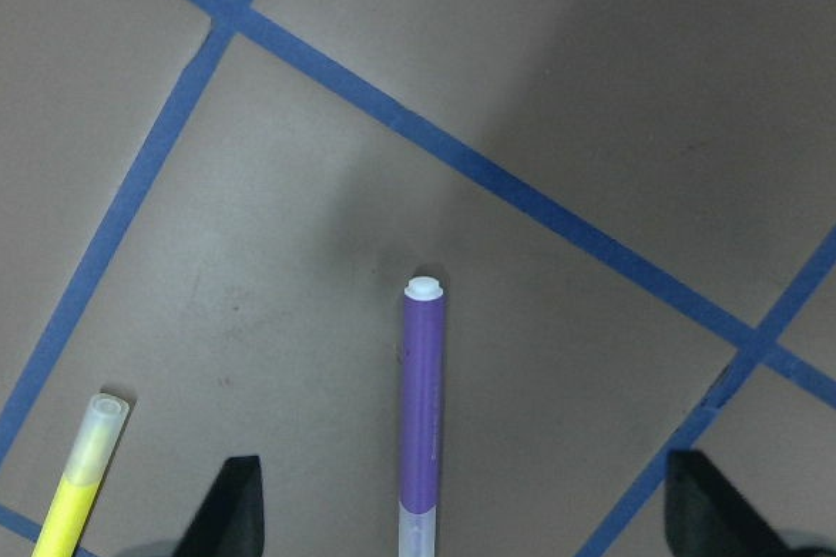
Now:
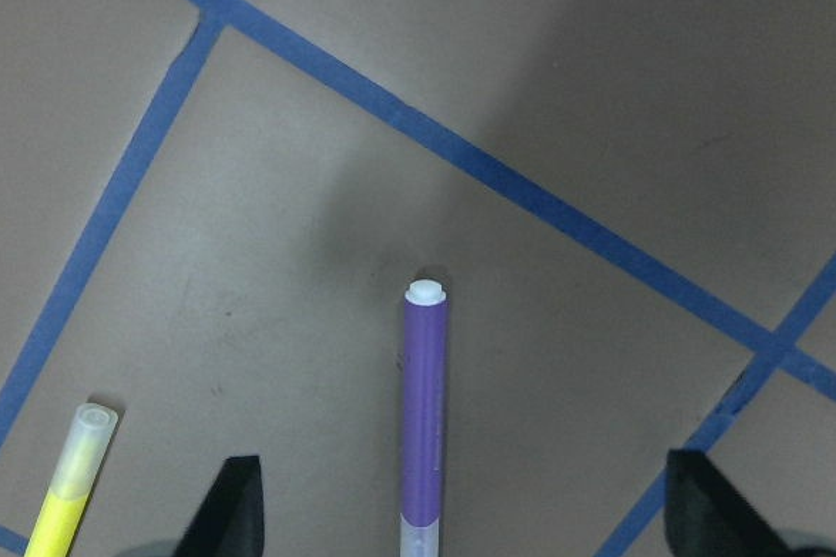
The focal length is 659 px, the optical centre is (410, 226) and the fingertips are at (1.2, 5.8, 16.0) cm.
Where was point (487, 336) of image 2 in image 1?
[483, 331]
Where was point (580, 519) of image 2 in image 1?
[571, 507]
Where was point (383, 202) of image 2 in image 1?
[385, 202]
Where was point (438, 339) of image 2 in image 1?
[435, 333]
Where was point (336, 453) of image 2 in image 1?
[338, 443]
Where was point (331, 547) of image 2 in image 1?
[331, 533]
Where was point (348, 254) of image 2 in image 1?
[350, 251]
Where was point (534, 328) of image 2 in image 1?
[528, 323]
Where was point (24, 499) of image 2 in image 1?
[38, 487]
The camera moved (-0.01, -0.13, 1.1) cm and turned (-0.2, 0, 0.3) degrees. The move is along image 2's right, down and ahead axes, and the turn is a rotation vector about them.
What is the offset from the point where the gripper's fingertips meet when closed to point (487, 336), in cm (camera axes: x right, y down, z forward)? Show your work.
In image 1: (483, 331)
Lens distortion: small
With the camera's turn undone = (483, 331) rotated by (0.2, 0, -0.3) degrees = (484, 328)
Disparity in y = 328 - 336 = -8 px, too small to triangulate
Estimated depth ≈ 23.3 cm
Right of the camera = (x - centre x) · depth / focal length = (487 - 410) · 23.3 / 659 = 2.7 cm
Down from the camera = (y - centre y) · depth / focal length = (336 - 226) · 23.3 / 659 = 3.9 cm
From the fingertips = (right, down, depth) - fingertips = (2.7, 3.9, 23.3) - (1.2, 5.8, 16.0) = (1.5, -1.9, 7.3) cm
Between the fingers? no
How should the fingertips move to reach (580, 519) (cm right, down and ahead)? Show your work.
In image 1: (571, 507)
Lens distortion: small
With the camera's turn undone = (571, 507) rotated by (0.2, 0, -0.3) degrees = (572, 503)
Disparity in y = 503 - 519 = -16 px
Pixels from centre = 503 - 226 = 277 px
Depth = (focal length · move down - pixels from centre · move ahead) / disparity = (659 · (-0.13) - 277 · 1.1) / (-16) = (-85.67 - 304.7) / (-16) = -390.37 / (-16) = 24.4 cm
Right of the camera = (x - centre x) · depth / focal length = (580 - 410) · 24.4 / 659 = 6.3 cm
Down from the camera = (y - centre y) · depth / focal length = (519 - 226) · 24.4 / 659 = 10.8 cm
From the fingertips = (right, down, depth) - fingertips = (6.3, 10.8, 24.4) - (1.2, 5.8, 16.0) = (5.1, 5.0, 8.4) cm
Between the fingers? no
